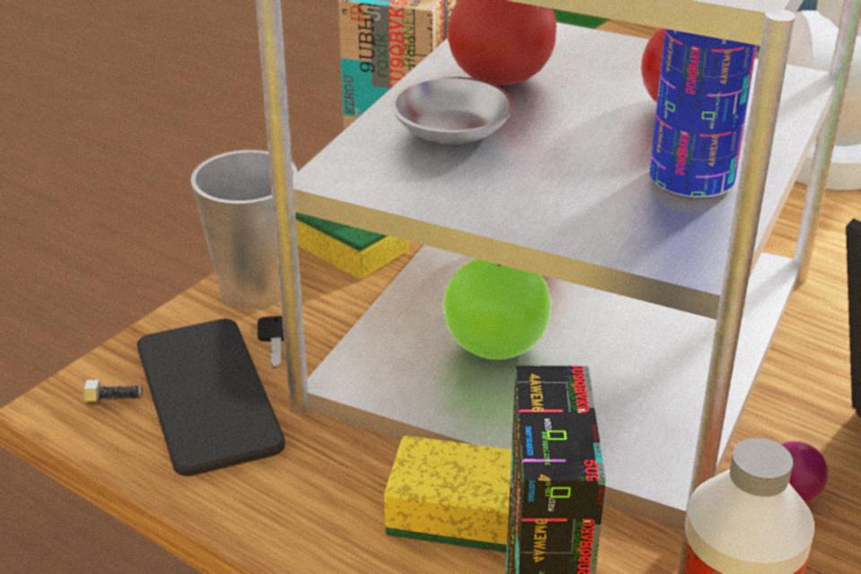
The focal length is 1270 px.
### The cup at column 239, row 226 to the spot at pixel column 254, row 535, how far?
It's about 9.7 inches.

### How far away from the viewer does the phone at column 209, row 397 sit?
It's 34.9 inches away.

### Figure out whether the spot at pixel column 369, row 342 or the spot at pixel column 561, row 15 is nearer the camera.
The spot at pixel column 369, row 342, I think.

